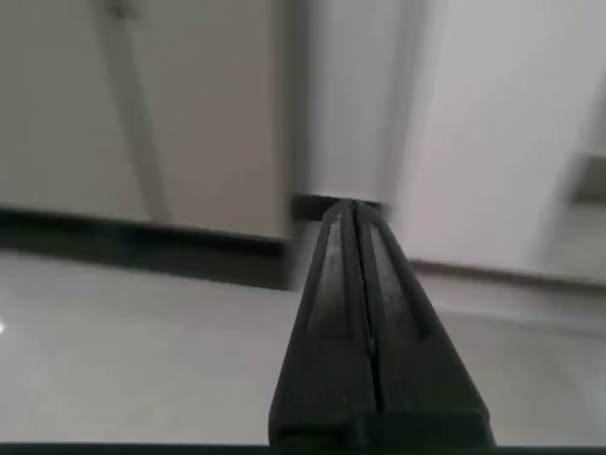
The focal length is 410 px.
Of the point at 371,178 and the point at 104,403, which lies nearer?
the point at 104,403

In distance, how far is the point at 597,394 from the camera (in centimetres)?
66.8

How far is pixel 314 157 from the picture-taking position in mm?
952

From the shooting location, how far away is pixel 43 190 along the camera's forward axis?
0.78 metres

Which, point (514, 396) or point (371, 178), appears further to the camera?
point (371, 178)

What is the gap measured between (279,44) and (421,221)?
35.4 centimetres

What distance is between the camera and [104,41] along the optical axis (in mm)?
598

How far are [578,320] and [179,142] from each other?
2.624 ft

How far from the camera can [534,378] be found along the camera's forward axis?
0.69 metres

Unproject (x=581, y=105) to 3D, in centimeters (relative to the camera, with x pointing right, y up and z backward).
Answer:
(37.6, 16.4, -53.7)

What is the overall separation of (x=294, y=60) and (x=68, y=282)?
63.3cm

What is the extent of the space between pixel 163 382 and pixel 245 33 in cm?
55.8

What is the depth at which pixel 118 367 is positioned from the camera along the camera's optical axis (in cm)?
71.0

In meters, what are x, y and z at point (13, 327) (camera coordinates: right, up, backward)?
(-0.534, -0.185, -0.771)

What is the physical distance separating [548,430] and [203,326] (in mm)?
608

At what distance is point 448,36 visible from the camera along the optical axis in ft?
1.70

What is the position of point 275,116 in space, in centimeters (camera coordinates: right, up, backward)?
(-4.0, 16.5, -62.1)

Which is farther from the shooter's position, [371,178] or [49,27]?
[371,178]

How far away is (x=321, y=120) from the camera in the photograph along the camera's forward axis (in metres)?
0.90

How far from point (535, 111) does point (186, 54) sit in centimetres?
49.4

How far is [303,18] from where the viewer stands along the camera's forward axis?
643 mm
